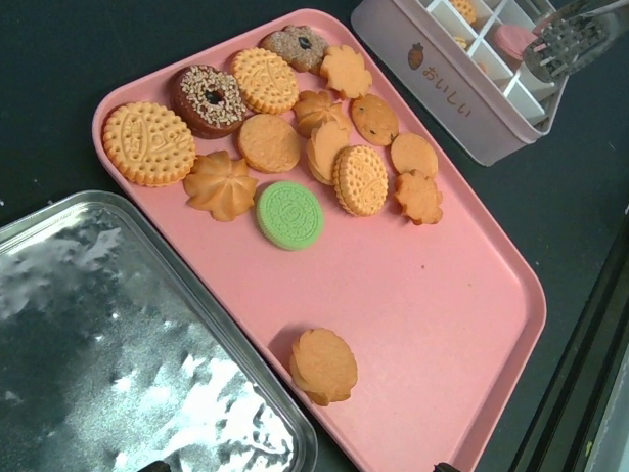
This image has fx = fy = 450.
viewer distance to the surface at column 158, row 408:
0.201 m
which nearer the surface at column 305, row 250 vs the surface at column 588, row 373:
the surface at column 305, row 250
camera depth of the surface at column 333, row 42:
0.339 m
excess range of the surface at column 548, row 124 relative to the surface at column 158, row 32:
0.099 m
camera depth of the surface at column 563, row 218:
0.433 m
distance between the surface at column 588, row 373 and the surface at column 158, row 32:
0.414 m
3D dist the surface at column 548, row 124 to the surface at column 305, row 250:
0.240 m
